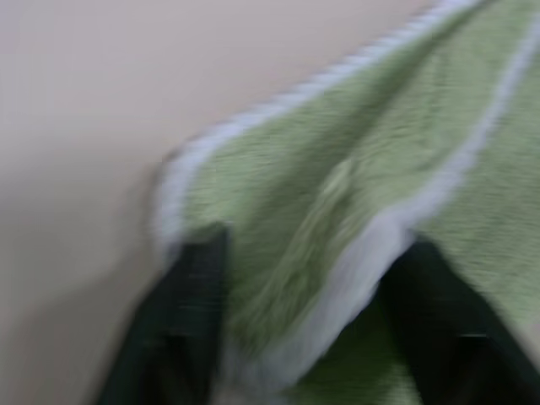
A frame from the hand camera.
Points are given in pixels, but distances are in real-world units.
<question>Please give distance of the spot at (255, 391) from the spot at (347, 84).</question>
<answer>10.1 centimeters</answer>
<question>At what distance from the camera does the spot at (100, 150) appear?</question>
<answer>11.2 centimeters</answer>
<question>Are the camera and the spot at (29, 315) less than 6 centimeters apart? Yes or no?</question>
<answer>no</answer>
